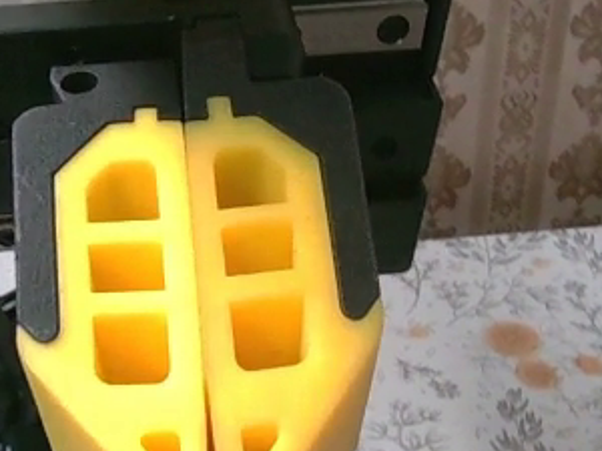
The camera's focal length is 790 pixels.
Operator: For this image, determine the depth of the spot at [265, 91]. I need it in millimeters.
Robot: 122 millimeters
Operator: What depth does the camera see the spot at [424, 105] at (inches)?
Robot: 6.2 inches
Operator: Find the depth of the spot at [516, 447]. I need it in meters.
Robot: 0.505 meters
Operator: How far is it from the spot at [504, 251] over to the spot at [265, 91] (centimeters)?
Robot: 60.4 centimeters
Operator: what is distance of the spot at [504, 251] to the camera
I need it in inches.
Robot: 27.5 inches
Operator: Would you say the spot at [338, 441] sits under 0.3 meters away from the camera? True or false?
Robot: true
